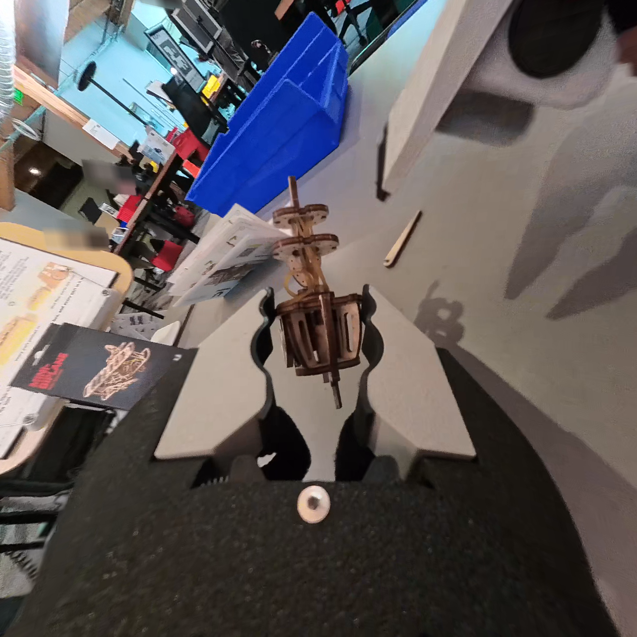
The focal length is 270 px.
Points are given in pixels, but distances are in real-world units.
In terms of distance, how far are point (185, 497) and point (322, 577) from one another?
0.028m

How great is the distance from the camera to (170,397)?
7.5cm

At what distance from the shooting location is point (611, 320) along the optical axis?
0.115m

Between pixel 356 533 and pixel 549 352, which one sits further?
pixel 549 352

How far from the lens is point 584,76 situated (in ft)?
0.284

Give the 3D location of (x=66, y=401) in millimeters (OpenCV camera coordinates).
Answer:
(-359, 118, 381)

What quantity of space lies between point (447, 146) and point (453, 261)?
0.122 meters

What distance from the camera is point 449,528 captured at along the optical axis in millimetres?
47

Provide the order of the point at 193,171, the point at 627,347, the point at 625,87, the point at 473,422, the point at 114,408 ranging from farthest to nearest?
1. the point at 193,171
2. the point at 114,408
3. the point at 625,87
4. the point at 627,347
5. the point at 473,422

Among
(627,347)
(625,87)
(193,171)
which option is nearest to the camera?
(627,347)

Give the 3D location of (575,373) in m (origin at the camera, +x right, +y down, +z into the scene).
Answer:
(0.111, 0.024, 0.115)

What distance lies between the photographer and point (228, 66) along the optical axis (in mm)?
2505

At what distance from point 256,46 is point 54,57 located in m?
4.773

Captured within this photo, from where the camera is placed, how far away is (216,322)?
41.2 centimetres

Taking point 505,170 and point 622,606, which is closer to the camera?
point 622,606

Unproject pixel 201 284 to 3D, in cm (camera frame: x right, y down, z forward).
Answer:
(-14.5, -4.3, 33.2)

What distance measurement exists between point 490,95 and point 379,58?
1.405 feet

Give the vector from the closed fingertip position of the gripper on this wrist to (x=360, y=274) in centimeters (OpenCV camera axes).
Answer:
(3.7, -2.4, 8.2)

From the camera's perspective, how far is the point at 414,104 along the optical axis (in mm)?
90

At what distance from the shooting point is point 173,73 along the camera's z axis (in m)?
2.101

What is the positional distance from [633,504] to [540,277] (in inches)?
3.86

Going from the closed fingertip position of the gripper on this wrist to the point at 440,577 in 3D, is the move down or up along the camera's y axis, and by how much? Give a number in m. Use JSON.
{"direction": "down", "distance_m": 0.054}

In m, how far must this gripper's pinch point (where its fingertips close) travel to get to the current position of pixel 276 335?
0.143

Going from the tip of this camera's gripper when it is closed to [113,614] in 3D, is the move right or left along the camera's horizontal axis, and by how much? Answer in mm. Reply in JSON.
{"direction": "left", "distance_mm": 29}

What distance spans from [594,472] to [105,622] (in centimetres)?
14.8

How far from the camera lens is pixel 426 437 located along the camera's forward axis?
2.57 inches

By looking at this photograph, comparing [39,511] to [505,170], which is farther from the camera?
[39,511]
